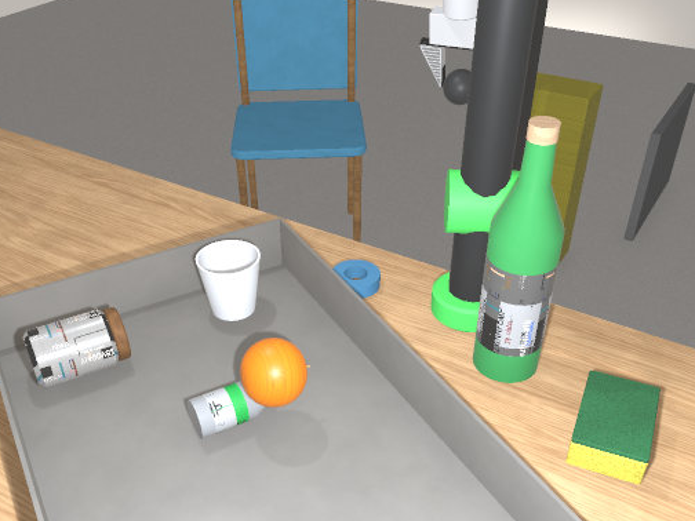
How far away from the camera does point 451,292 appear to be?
961 millimetres

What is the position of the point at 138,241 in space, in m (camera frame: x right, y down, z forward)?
(-0.314, -0.027, 1.135)

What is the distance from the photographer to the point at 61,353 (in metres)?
0.83

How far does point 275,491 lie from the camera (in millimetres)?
736

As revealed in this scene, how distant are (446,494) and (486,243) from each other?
0.31 m

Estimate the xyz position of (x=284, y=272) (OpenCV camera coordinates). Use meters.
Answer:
(-0.088, 0.017, 1.061)

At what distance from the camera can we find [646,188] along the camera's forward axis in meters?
2.73

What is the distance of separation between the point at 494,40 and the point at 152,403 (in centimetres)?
52.8

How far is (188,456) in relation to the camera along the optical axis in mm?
774

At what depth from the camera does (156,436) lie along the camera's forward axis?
0.80 m

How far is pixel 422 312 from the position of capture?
98.8cm

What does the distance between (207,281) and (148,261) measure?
0.301 ft

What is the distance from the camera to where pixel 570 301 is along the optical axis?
8.350 ft

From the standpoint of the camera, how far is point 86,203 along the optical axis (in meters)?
1.24

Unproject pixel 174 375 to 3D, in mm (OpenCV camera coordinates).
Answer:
(-204, 136, 880)
